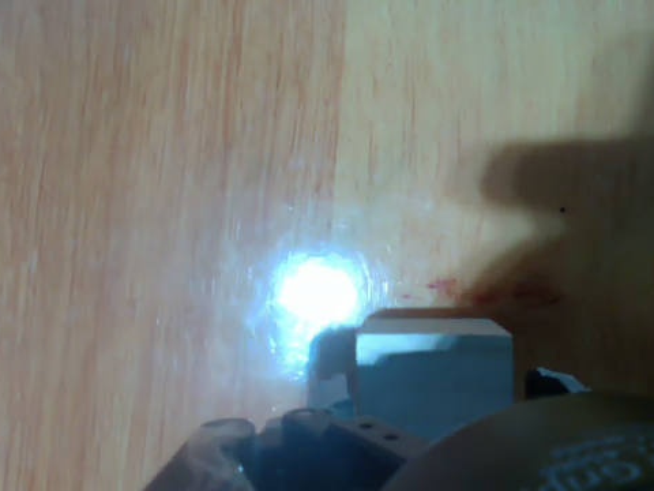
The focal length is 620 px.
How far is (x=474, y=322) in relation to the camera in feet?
0.701

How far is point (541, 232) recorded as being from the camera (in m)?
0.243

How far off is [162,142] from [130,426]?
12.1cm

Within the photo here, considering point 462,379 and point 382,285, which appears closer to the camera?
point 462,379

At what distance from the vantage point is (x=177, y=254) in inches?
10.24

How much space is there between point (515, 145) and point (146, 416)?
7.43 inches

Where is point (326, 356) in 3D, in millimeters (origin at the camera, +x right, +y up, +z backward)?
(0, -46, -253)

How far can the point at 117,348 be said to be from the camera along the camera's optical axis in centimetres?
26.3

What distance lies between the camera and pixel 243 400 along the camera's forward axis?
257 mm

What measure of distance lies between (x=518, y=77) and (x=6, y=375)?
24.9 centimetres

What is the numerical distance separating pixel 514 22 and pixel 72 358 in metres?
0.229

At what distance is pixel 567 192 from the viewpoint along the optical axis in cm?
24.2

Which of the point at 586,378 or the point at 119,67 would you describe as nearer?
the point at 586,378

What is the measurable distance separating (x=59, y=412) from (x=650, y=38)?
285mm

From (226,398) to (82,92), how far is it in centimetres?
14.4

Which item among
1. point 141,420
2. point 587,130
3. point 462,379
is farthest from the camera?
point 141,420

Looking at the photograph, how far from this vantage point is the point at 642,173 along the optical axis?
239 mm

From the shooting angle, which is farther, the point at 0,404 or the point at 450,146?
the point at 0,404

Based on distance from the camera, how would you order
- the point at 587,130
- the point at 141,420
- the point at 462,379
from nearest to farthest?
1. the point at 462,379
2. the point at 587,130
3. the point at 141,420

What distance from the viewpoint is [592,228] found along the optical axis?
0.241 metres

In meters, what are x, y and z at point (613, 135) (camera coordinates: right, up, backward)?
(0.111, 0.043, -0.240)

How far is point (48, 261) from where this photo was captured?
0.875 feet

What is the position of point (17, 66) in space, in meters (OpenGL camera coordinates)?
(-0.134, 0.077, -0.268)
